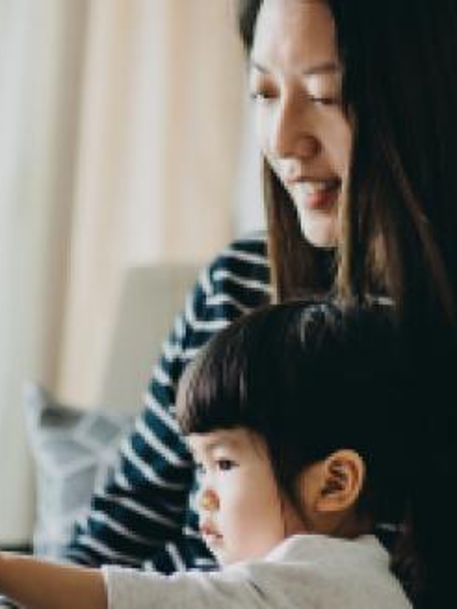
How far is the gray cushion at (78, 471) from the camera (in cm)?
190.6
